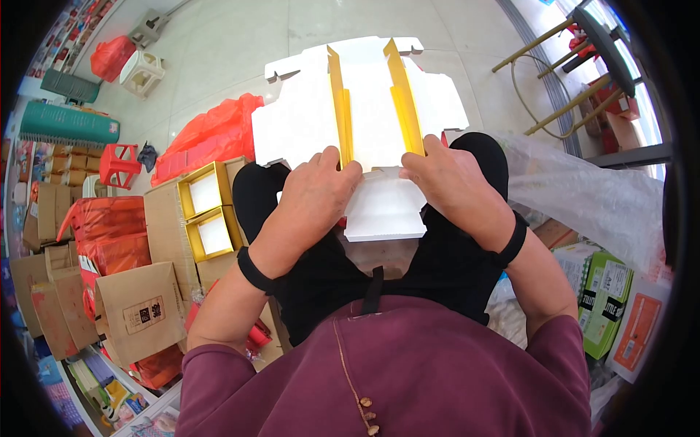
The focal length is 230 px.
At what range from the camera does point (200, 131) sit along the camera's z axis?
0.807 m

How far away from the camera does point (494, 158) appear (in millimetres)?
442

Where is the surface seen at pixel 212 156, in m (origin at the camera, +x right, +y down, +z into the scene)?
(-0.390, -0.190, 0.613)

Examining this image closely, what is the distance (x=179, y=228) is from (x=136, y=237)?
24.3 cm

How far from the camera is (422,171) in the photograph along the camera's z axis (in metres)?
0.244

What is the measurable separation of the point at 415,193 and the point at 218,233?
55.6 cm

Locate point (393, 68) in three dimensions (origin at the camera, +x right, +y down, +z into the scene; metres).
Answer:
(0.094, -0.245, 0.304)

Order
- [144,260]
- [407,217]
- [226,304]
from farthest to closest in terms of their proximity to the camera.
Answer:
[144,260]
[407,217]
[226,304]

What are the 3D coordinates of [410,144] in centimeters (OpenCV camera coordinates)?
(11.7, -11.3, 32.7)

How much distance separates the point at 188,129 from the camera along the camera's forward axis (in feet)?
2.799

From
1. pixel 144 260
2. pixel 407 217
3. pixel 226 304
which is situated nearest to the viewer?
pixel 226 304

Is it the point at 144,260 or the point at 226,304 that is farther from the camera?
the point at 144,260

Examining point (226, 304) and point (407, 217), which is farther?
point (407, 217)

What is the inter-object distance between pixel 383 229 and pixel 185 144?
3.043 ft

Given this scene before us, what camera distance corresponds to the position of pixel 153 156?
952 mm

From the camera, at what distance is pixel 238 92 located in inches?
33.31

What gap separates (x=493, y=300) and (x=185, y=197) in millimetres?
976

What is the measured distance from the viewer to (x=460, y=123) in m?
0.320

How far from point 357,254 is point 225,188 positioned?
0.523 meters

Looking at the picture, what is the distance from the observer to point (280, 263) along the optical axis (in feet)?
0.818

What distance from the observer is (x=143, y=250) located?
62.2 cm

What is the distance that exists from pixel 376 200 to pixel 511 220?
0.204 m
